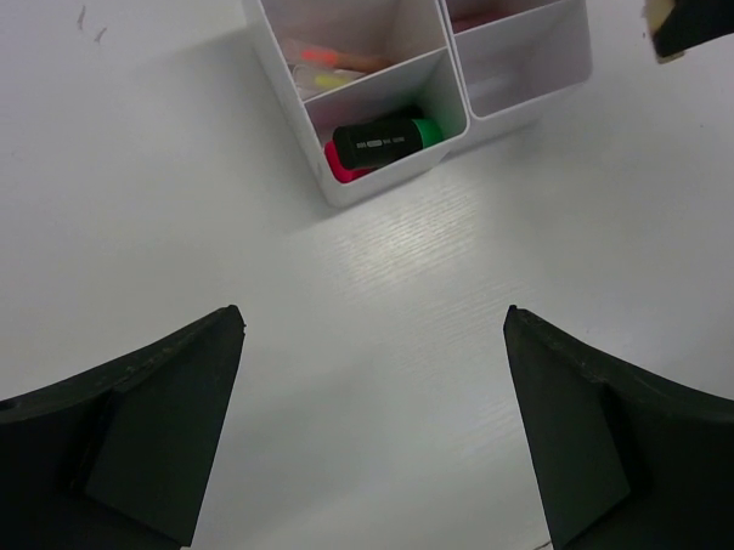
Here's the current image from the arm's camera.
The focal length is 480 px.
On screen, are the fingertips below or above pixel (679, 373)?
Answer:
above
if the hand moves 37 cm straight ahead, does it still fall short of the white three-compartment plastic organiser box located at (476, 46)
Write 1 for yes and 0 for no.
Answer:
0
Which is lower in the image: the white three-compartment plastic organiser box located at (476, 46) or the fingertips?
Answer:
the fingertips
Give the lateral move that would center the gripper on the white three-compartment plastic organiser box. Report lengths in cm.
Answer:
right 6.2
